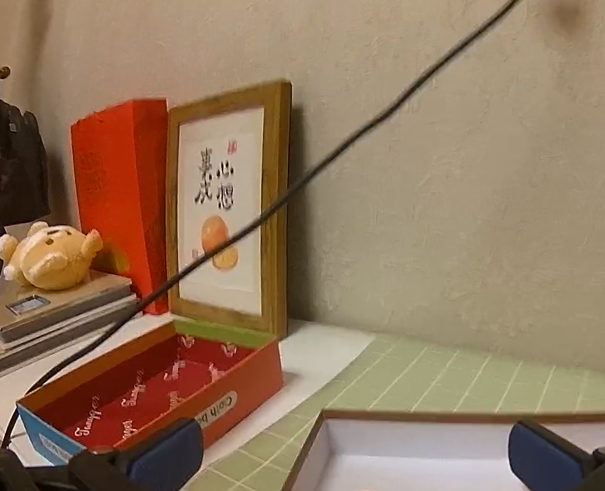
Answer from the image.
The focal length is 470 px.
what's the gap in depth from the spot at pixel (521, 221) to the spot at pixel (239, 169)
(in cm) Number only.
17.1
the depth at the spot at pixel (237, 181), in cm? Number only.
66.2
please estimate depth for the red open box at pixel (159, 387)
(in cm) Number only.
52.9
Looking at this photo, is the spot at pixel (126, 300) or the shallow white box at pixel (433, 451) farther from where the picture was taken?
spot at pixel (126, 300)
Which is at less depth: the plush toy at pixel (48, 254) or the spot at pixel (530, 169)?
spot at pixel (530, 169)
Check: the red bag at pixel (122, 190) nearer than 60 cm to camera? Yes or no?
no
